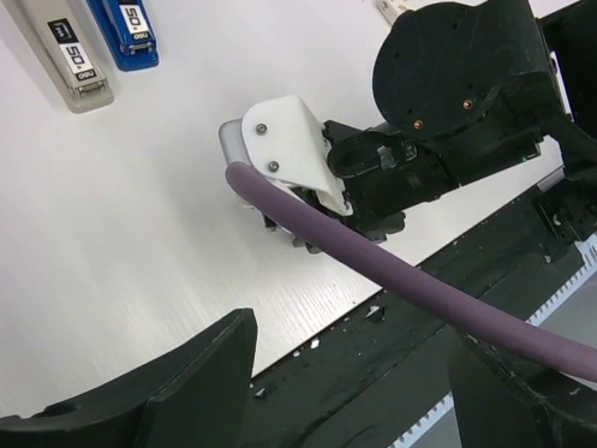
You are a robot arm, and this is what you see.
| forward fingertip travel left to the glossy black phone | Not in view. |
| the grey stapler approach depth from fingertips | 8.9 in. |
